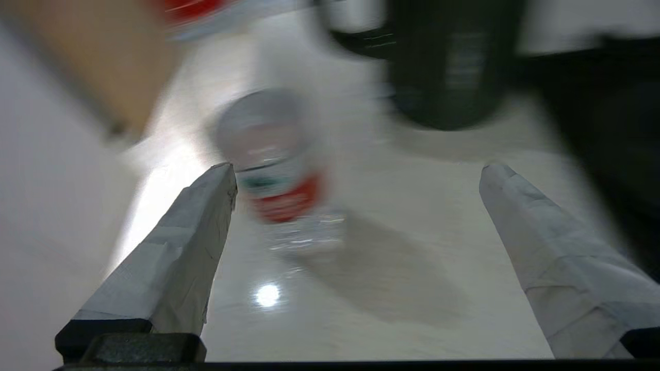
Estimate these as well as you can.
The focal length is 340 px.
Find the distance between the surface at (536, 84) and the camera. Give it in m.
About 0.319 m.

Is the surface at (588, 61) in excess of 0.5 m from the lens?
no

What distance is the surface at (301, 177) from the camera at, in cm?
The surface at (301, 177) sits about 20.5 cm away.

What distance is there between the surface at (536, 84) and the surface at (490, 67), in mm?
Somewhere around 78 mm.

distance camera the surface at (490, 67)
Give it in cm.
Roughly 27.7 cm.

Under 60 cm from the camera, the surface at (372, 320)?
yes

